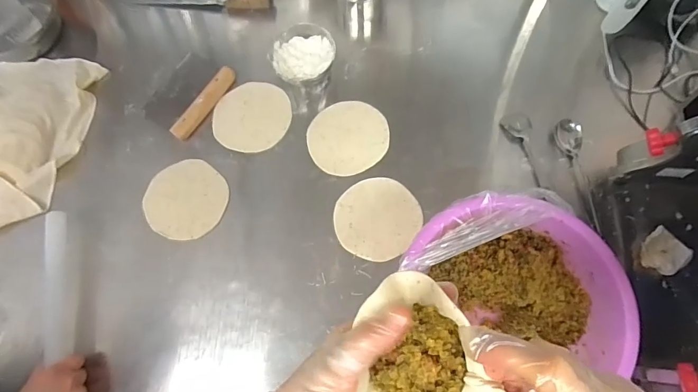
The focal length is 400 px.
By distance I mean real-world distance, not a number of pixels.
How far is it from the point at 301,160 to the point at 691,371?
54.2 cm

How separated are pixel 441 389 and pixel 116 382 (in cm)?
53.6

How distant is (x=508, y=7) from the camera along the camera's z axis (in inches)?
31.93

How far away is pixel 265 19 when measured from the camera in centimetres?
77.7

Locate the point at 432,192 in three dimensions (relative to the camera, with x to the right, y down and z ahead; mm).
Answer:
(133, -5, 639)

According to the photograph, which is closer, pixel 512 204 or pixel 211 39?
pixel 512 204

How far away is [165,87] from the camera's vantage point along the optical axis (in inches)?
27.49

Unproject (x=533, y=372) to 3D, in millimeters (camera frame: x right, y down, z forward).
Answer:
(88, 84, 191)

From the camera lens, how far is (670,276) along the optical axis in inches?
22.44

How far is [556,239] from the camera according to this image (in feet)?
1.744

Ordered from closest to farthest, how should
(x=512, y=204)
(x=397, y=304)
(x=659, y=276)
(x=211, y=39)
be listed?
1. (x=397, y=304)
2. (x=512, y=204)
3. (x=659, y=276)
4. (x=211, y=39)

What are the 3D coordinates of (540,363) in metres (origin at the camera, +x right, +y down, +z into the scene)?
(0.091, 0.079, 0.191)

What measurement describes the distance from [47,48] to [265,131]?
45.9 centimetres

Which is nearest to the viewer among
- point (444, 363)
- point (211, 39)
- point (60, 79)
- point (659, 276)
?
point (444, 363)

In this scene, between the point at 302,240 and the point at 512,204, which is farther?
the point at 302,240

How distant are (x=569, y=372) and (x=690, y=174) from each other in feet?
1.699

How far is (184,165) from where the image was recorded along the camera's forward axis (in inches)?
26.21

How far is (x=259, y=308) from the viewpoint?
0.592 m

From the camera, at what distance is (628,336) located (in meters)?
0.454

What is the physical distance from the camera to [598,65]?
0.752 metres

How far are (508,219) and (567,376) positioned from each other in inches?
13.30

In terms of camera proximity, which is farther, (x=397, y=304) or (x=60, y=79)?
(x=60, y=79)

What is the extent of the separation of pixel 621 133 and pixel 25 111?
104.6 centimetres
